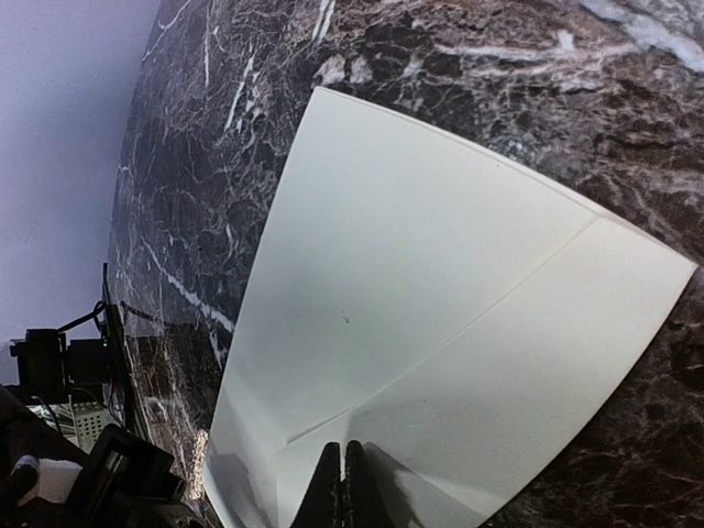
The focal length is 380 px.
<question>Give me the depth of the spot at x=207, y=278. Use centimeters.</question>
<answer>17.9 cm.</answer>
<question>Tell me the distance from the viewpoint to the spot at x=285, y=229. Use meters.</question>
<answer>It's about 0.125 m away.</answer>
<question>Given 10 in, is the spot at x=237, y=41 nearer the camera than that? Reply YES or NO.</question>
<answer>YES.</answer>
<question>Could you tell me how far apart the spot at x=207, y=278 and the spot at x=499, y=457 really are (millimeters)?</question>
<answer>They're about 154 mm apart.</answer>
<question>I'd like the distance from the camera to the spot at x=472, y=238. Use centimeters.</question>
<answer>Depth: 7.3 cm.</answer>
